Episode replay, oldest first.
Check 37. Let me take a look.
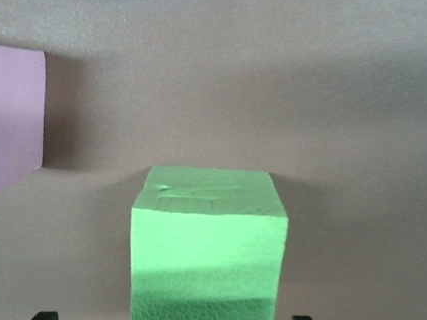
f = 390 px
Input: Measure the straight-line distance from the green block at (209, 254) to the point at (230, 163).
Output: 6.5cm
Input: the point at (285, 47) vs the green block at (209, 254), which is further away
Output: the point at (285, 47)
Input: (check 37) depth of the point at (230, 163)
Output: 20.6cm
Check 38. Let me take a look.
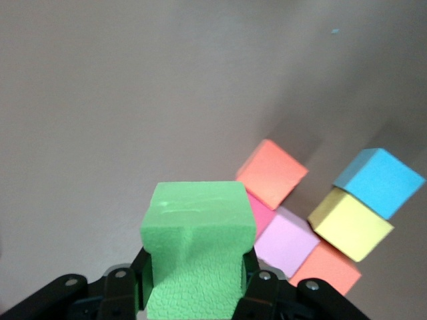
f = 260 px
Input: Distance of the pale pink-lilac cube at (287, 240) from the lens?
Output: 30.5cm
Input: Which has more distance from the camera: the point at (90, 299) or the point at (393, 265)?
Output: the point at (393, 265)
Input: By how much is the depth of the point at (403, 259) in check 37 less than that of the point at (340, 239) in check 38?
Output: 8.6cm
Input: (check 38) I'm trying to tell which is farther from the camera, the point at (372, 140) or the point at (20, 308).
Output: the point at (372, 140)
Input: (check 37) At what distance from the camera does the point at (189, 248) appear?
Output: 15.2cm
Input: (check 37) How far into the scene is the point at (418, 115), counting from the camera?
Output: 19.9cm
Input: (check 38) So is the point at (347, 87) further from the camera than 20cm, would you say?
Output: yes
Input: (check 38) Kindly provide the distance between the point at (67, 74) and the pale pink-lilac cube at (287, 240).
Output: 37.9cm
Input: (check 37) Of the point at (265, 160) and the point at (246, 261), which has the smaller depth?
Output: the point at (246, 261)
